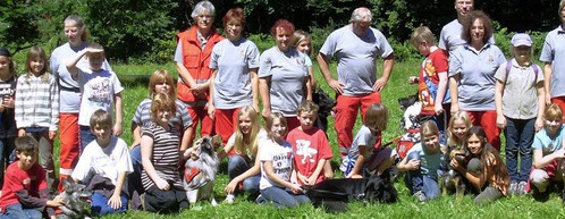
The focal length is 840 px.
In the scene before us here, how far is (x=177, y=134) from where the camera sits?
765 centimetres

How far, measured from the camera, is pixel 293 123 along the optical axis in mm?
8186

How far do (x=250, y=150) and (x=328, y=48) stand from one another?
135 cm

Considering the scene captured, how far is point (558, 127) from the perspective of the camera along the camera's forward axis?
734 cm

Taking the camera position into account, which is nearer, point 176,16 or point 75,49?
point 75,49

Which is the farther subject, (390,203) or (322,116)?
(322,116)

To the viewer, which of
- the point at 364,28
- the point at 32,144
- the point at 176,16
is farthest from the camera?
the point at 176,16

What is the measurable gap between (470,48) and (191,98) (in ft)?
9.13

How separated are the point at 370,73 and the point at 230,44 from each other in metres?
1.40

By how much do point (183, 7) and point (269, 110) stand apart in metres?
27.1

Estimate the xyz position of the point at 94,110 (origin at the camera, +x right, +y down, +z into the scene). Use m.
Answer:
(-1.72, 0.01, 7.70)

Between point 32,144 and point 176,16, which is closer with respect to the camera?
point 32,144

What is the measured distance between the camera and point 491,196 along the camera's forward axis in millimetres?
7180

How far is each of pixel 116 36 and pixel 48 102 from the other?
994 cm

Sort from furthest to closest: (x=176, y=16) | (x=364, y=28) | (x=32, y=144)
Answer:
1. (x=176, y=16)
2. (x=364, y=28)
3. (x=32, y=144)

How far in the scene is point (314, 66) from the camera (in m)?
20.7

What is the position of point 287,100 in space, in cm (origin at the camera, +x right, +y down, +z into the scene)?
(5, -9, 809)

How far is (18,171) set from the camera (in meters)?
6.85

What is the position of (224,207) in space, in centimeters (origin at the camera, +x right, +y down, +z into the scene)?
(-50, 83, 718)

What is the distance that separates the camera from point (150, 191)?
286 inches

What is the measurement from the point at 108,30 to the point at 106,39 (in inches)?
7.5

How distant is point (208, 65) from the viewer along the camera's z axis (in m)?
8.38

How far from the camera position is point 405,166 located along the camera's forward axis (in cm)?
761
